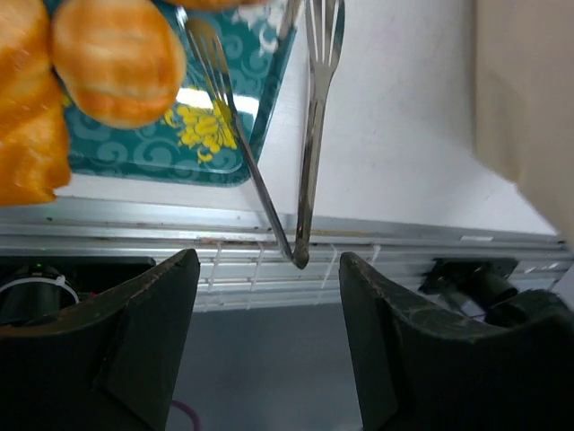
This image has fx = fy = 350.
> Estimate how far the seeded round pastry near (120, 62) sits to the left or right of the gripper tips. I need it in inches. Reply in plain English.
The arm's lateral step to align the jaws with the seeded round pastry near (120, 62) is 3.4 in left.
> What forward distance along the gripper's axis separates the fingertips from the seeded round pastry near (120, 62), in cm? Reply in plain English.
The forward offset of the seeded round pastry near (120, 62) from the gripper's fingertips along the gripper's axis is 11.4 cm.
